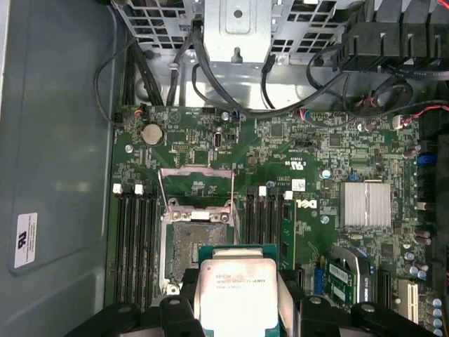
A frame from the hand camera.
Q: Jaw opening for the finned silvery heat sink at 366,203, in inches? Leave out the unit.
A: 1.8
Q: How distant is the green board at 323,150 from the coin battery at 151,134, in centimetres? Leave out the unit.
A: 17.0
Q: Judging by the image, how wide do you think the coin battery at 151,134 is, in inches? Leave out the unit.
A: 0.9
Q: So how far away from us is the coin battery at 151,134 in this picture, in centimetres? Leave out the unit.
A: 27.2
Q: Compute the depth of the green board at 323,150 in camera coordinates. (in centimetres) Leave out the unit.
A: 27.5
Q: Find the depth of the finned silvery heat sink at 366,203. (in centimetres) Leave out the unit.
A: 26.0
